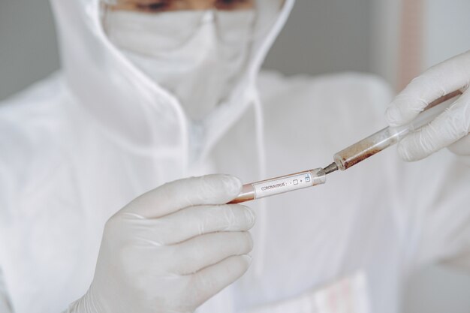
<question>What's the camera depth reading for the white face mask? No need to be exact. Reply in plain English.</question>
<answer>Estimated at 740 mm.</answer>
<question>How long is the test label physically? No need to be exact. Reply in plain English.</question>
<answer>I'd say 43 mm.</answer>
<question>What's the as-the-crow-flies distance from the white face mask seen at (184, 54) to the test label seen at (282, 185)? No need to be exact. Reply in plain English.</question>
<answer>Just about 190 mm.</answer>
